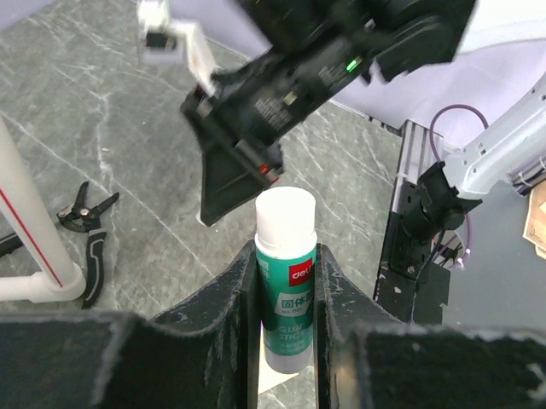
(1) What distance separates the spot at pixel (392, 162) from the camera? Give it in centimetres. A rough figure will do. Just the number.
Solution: 72
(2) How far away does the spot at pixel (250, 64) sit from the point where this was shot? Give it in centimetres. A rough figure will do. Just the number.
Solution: 30
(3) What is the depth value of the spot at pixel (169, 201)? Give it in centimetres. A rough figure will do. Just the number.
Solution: 54
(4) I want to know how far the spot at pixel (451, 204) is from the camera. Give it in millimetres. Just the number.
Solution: 512
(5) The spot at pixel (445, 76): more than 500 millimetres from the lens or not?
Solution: Yes.
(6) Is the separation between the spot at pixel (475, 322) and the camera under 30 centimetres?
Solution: No.
